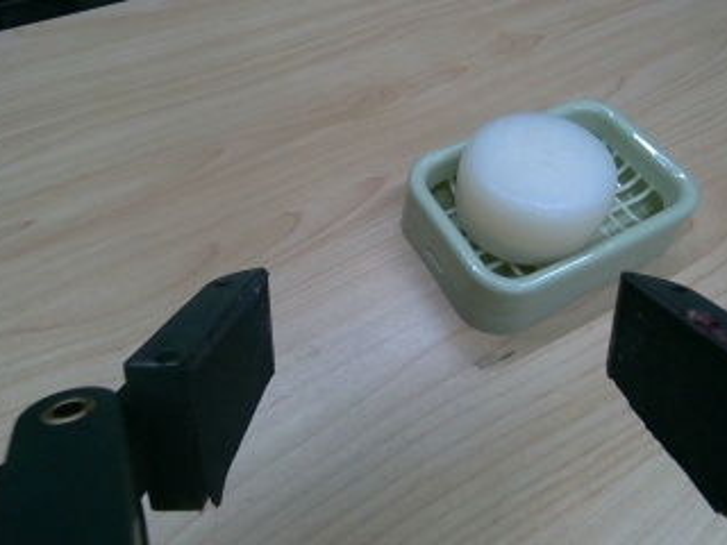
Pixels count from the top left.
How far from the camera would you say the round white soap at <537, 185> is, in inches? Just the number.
7.5
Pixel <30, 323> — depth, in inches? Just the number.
8.7
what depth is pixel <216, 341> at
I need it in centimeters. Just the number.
7.5
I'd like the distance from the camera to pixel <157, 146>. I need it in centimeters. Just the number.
27.9
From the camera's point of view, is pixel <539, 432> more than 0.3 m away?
No.
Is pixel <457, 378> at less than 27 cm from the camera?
Yes.
